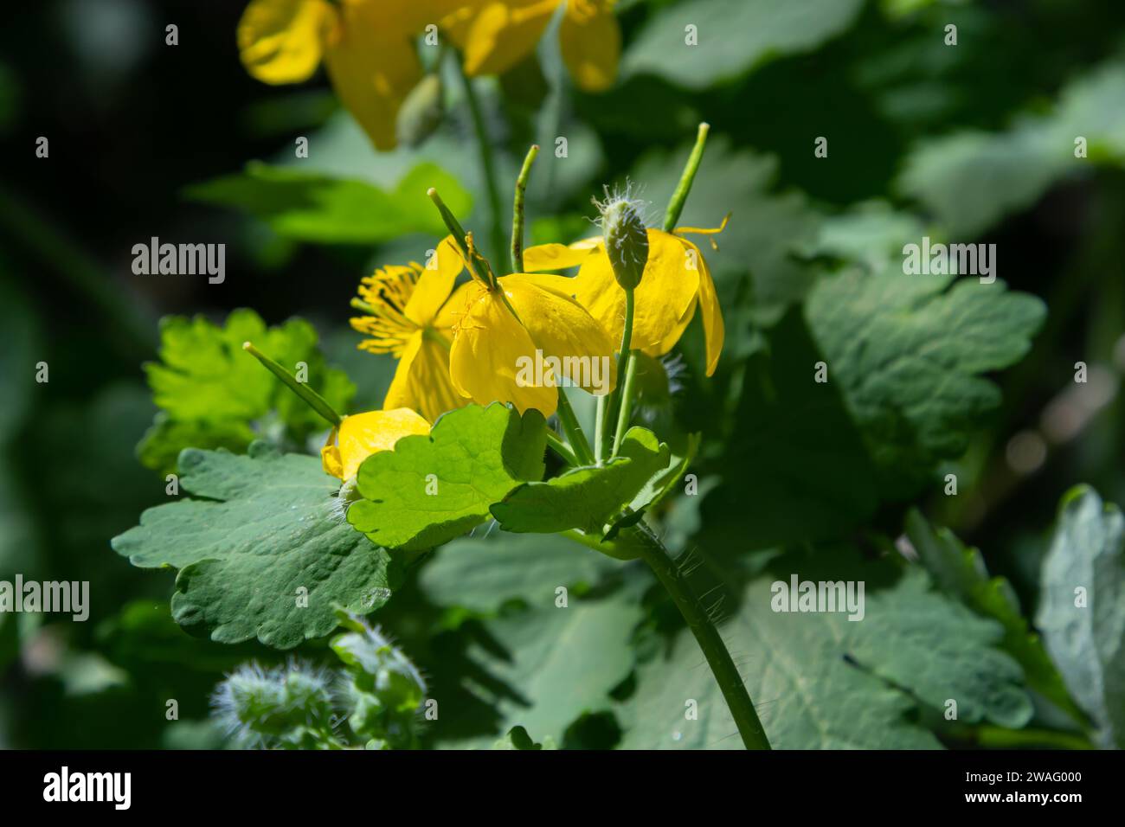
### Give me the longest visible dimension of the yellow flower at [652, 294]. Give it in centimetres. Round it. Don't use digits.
two centimetres

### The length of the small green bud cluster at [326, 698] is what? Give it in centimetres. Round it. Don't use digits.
two centimetres

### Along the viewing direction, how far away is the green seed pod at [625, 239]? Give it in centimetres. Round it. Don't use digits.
eighteen centimetres

